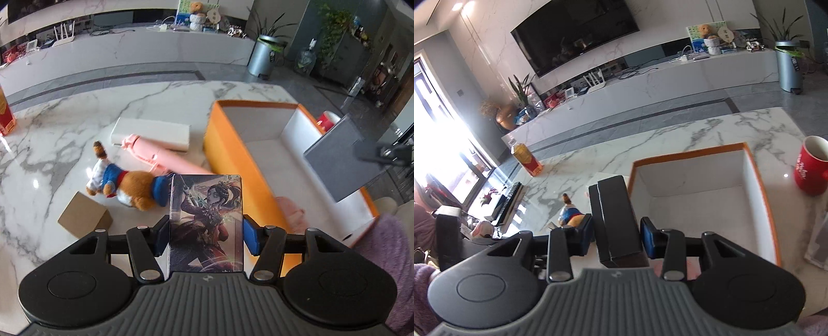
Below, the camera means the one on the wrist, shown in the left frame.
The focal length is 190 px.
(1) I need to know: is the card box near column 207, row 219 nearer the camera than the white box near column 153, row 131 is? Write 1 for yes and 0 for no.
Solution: 1
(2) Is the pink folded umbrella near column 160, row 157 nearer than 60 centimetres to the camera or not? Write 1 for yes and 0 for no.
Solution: 1
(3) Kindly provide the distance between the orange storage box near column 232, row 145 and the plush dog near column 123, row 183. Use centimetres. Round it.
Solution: 16
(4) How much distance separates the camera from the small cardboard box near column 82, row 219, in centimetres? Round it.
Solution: 21
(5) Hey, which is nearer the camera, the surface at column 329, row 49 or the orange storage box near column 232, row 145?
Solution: orange storage box near column 232, row 145
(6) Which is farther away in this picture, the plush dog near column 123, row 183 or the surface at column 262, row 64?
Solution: surface at column 262, row 64
